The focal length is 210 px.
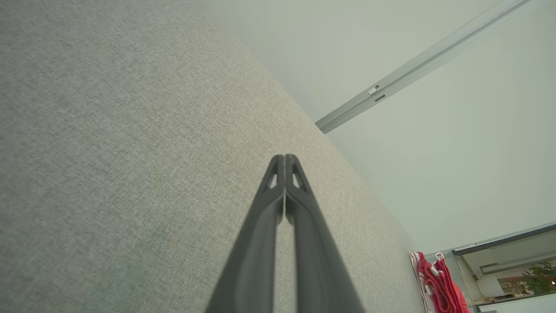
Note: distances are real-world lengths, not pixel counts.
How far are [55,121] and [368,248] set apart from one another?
39.9 centimetres

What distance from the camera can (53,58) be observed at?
133 millimetres

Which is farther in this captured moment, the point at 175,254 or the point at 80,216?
the point at 175,254

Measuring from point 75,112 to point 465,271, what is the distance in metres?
5.414

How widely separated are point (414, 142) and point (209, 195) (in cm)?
82.6

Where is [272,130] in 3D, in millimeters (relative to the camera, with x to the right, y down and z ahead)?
(-7, -27, 291)

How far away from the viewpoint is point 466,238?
1024 millimetres

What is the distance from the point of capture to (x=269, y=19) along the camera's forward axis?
0.589 m

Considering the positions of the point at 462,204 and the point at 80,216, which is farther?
the point at 462,204

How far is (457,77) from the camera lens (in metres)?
0.635

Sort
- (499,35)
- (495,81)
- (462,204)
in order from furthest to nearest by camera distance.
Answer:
(462,204), (495,81), (499,35)

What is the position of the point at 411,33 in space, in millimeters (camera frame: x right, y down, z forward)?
(376, -328, 581)

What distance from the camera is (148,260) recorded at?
12.9 cm

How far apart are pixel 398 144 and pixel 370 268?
59.9 centimetres

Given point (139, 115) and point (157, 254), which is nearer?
point (157, 254)

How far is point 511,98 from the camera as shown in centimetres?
63.6

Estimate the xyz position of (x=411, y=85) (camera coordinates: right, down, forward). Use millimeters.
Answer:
(430, -205, 669)

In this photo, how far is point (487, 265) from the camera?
134.85 inches

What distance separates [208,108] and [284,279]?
0.186 m

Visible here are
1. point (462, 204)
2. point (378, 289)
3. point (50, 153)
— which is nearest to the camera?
point (50, 153)

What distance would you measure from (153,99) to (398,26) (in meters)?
0.665

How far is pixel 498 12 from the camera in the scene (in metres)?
0.504

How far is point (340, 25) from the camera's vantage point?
0.583m
